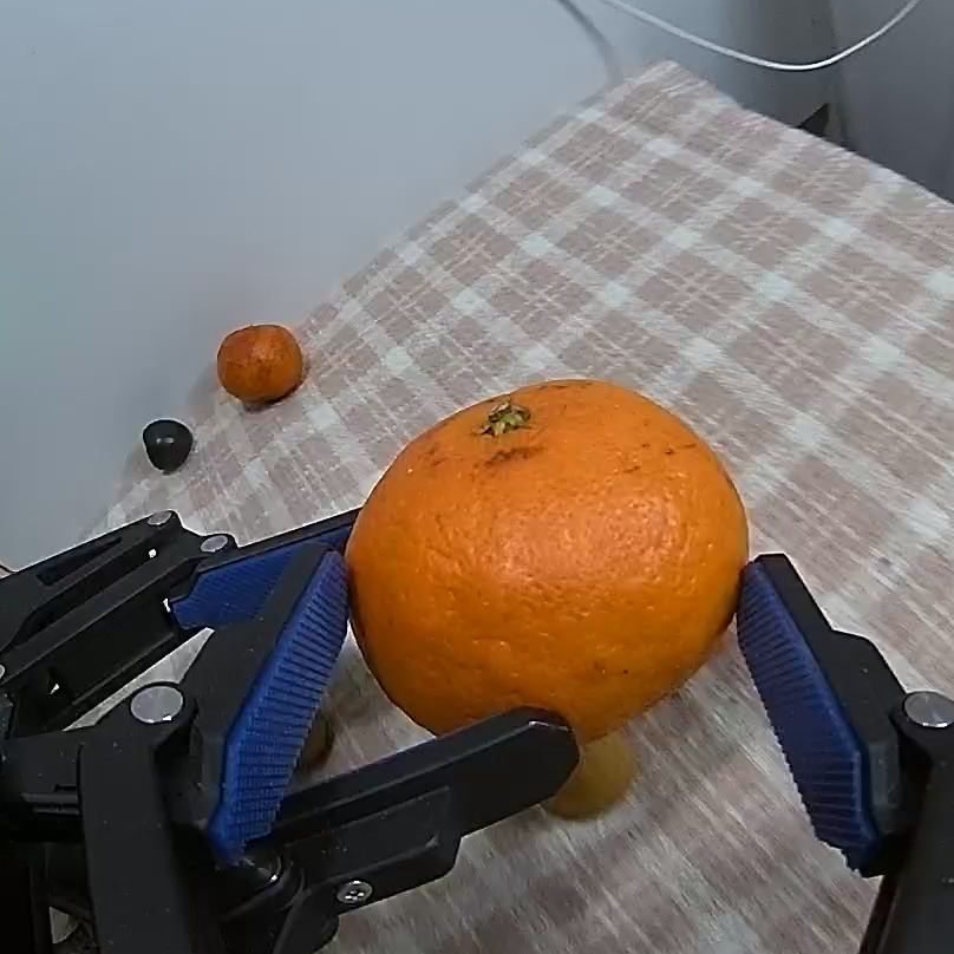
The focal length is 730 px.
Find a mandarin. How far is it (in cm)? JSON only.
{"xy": [259, 364], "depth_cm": 29.8}
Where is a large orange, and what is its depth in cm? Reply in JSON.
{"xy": [548, 549], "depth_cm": 10.2}
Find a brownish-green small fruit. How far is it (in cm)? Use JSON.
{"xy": [593, 790], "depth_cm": 16.0}
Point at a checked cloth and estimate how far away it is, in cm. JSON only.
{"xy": [941, 457], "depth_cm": 19.2}
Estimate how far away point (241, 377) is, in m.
0.298
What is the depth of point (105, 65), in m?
0.233
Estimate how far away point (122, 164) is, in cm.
25.9
